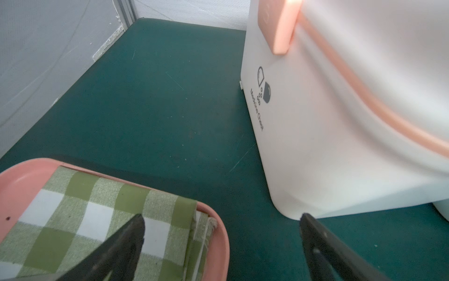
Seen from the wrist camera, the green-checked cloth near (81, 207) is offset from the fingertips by 11.9 centimetres left.
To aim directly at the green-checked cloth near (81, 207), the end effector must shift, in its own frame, down.
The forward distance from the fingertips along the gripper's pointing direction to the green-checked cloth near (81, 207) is 3.1 centimetres.
